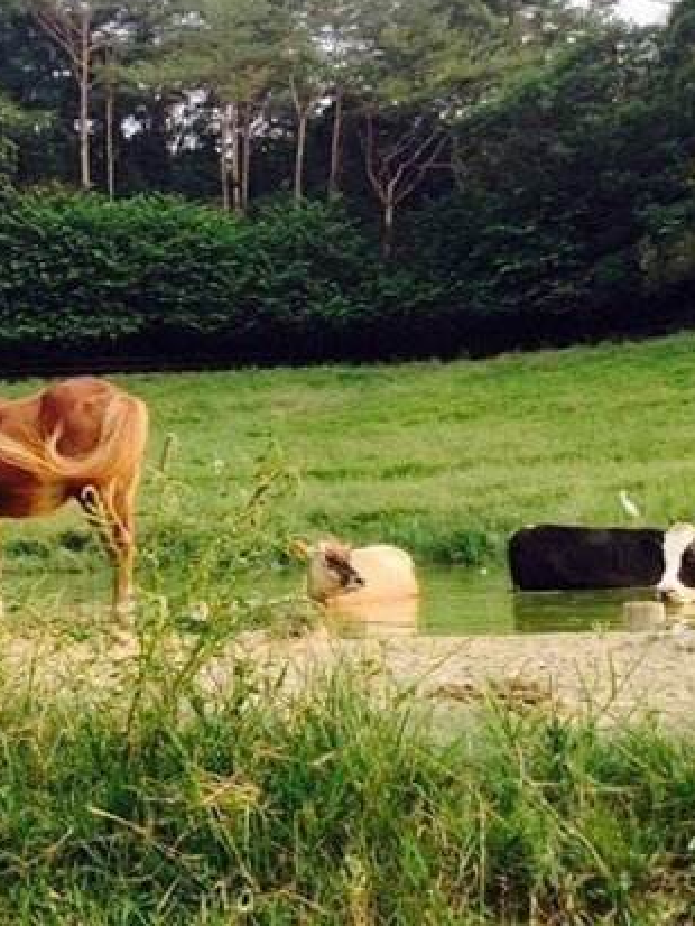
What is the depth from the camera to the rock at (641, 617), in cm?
846.1
